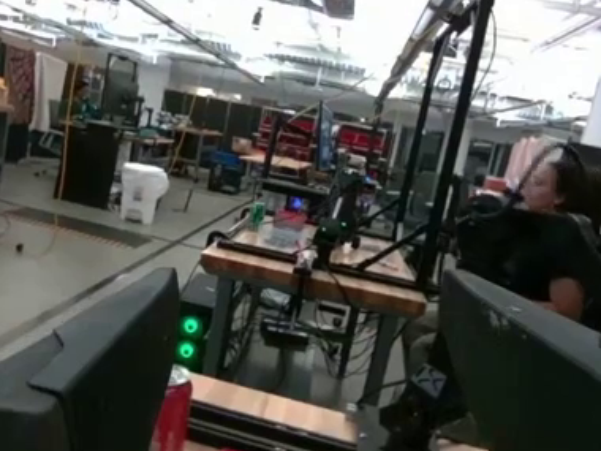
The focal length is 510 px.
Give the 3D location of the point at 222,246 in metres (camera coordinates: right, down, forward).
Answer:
(-0.292, 0.075, 1.882)

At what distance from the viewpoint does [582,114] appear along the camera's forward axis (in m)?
5.055

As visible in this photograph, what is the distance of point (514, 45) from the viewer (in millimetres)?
4944

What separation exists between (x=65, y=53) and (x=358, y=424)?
5766 millimetres

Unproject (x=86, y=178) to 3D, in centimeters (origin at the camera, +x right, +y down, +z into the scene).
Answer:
(-234.0, -51.7, 542.3)

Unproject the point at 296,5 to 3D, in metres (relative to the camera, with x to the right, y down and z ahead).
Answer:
(-0.047, -2.235, 5.125)

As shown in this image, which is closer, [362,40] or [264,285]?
[264,285]

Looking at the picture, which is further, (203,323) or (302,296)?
(203,323)

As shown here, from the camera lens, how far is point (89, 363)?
0.066 metres

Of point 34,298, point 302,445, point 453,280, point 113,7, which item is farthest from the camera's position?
point 113,7

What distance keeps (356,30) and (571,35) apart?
1.977 meters

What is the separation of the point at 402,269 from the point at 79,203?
458.7cm

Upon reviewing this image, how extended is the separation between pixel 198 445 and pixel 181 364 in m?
1.642

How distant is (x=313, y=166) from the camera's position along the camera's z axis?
323.5 centimetres

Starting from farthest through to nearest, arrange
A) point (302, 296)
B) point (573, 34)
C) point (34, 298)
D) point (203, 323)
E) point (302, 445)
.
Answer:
point (573, 34) > point (34, 298) > point (203, 323) > point (302, 296) > point (302, 445)

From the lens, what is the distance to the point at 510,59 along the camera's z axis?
499.9 centimetres

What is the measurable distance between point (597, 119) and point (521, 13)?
119.0cm

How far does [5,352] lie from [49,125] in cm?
354.8

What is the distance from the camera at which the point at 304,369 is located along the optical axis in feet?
9.092

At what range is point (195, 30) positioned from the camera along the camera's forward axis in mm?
5329

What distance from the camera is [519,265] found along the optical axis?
592 mm

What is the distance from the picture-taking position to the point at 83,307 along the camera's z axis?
316.0cm

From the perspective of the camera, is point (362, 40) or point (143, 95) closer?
point (362, 40)
